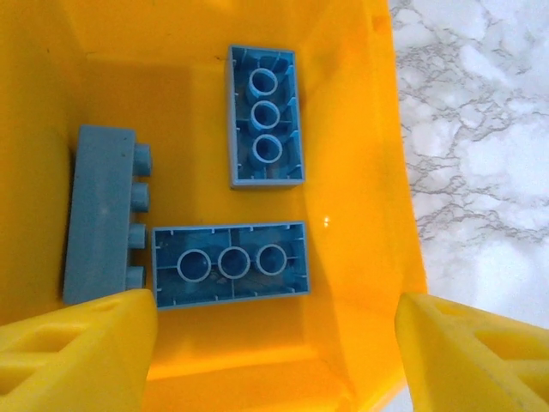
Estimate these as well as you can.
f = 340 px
Q: Camera-to-yellow bin seen at (360,172) range?
a. 17.8 cm b. 7.7 cm c. 11.7 cm
A: c. 11.7 cm
Q: Distance of point (128,336) from the lens?
a. 11.5 cm b. 16.6 cm c. 7.9 cm
A: c. 7.9 cm
Q: Estimate depth: point (302,140).
a. 5.1 cm b. 28.2 cm c. 15.9 cm d. 9.0 cm
A: c. 15.9 cm
Q: what's the real distance point (250,112) to the yellow bin seen at (360,172)
a. 6.3 cm b. 11.9 cm
A: a. 6.3 cm
Q: How far is point (250,112) from me, looking through this camera?
a. 15.3 cm b. 32.2 cm
A: a. 15.3 cm
Q: Distance between point (539,280) and point (389,139) please
a. 33.0 cm b. 18.3 cm
A: b. 18.3 cm
